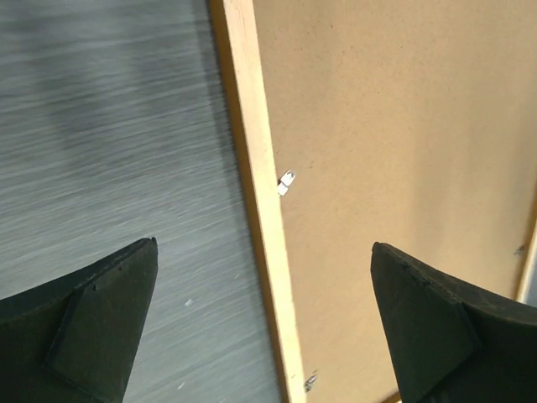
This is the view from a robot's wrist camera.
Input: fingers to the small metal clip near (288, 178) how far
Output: 9.4 cm
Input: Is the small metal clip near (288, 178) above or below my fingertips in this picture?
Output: above
